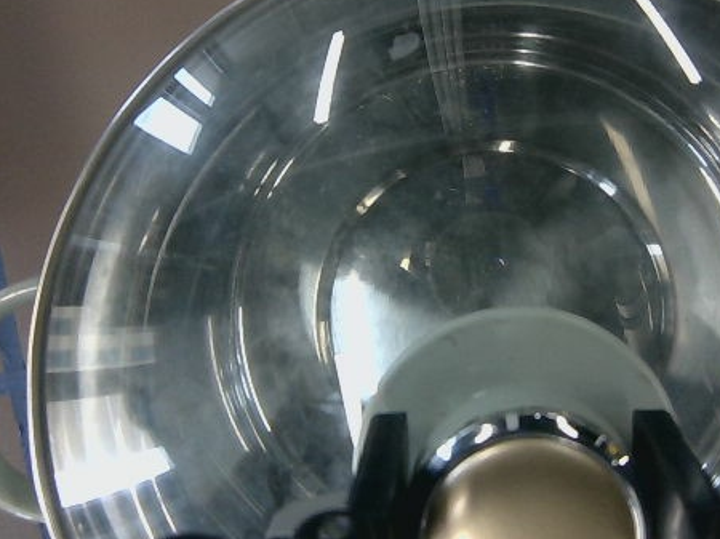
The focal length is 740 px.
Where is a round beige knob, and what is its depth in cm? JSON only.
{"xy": [532, 499], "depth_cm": 12.8}
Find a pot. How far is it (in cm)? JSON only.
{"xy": [453, 120], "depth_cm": 25.4}
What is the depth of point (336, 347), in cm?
26.9
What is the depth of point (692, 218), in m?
0.25
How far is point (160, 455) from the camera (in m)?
0.21
